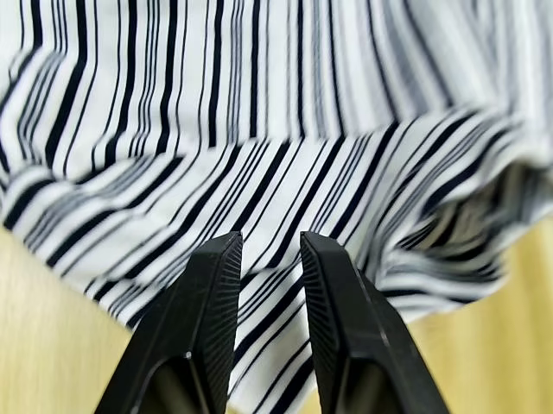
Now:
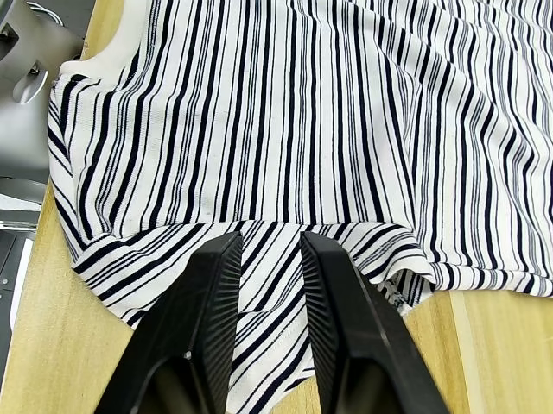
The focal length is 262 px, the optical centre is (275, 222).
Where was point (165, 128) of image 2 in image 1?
[121, 25]
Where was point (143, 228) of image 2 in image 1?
[98, 165]
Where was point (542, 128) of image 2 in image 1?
out of view
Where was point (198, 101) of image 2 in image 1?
out of view
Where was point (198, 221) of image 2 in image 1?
[178, 151]
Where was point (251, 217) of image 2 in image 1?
[253, 135]
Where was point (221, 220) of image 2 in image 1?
[211, 145]
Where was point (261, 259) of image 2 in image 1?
[271, 196]
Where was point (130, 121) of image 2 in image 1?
[73, 20]
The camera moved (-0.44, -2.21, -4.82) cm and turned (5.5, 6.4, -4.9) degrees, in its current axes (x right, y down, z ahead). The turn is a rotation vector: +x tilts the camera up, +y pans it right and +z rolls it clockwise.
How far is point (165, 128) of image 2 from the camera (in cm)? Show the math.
In image 1: (121, 25)
Lens distortion: small
Corrected for the turn = (121, 25) rotated by (-5.5, -6.4, 4.9) degrees = (108, 37)
Shift in y = 37 − 128 = -91 px
Pixels from centre = 37 − 222 = -185 px
Depth = (focal length × move down − pixels from centre × move ahead) / shift = (262 × (-2.21) − (-185) × (-4.82)) / (-91) = (-579.02 − 891.7) / (-91) = -1470.72 / (-91) = 16.2 cm
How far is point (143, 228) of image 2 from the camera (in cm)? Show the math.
In image 1: (98, 165)
Lens distortion: small
Corrected for the turn = (98, 165) rotated by (-5.5, -6.4, 4.9) degrees = (61, 170)
Shift in x = 61 − 143 = -82 px
Pixels from centre = 61 − 275 = -214 px
Depth = (focal length × move right − pixels from centre × move ahead) / shift = (262 × (-0.44) − (-214) × (-4.82)) / (-82) = (-115.28 − 1031.48) / (-82) = -1146.76 / (-82) = 14.0 cm
